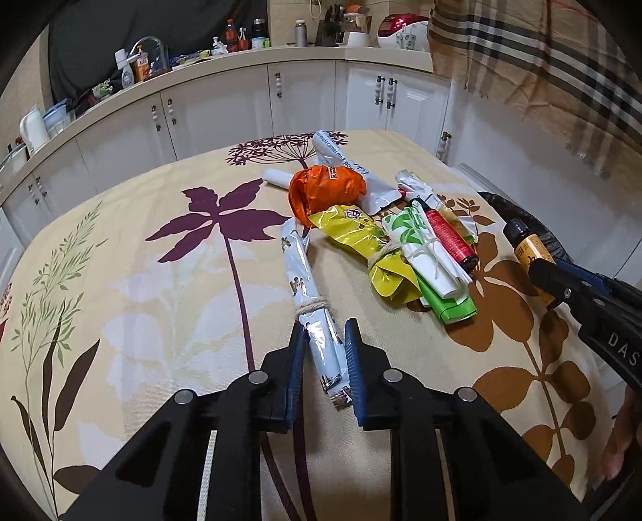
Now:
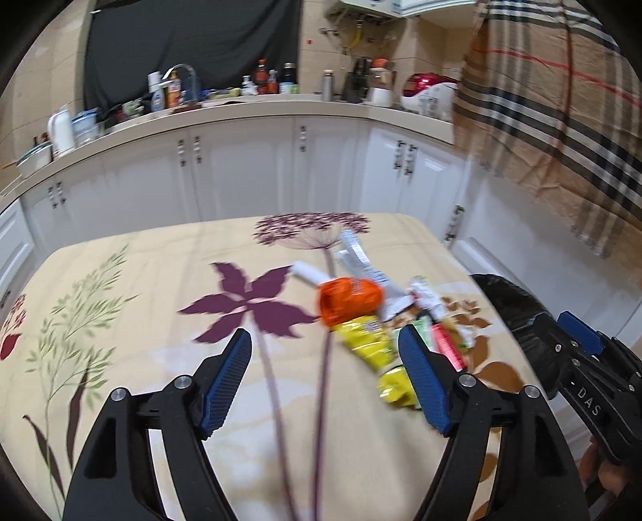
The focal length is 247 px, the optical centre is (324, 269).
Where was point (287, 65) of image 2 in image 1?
[256, 21]
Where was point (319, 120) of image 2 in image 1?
[294, 65]
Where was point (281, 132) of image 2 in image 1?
[256, 81]
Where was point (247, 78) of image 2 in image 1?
[216, 39]
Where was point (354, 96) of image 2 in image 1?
[328, 42]
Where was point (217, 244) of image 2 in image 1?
[186, 175]
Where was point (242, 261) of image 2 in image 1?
[212, 183]
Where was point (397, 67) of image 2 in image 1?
[371, 12]
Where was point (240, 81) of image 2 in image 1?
[210, 43]
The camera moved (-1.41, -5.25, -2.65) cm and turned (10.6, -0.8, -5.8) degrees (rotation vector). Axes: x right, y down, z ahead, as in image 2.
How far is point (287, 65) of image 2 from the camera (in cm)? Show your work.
Same point in image 1: (256, 21)
Lens distortion: too large to triangulate
Estimated depth ≈ 112.2 cm
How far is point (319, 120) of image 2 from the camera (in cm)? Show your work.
Same point in image 1: (294, 65)
Lens distortion: too large to triangulate
Estimated depth ≈ 90.7 cm
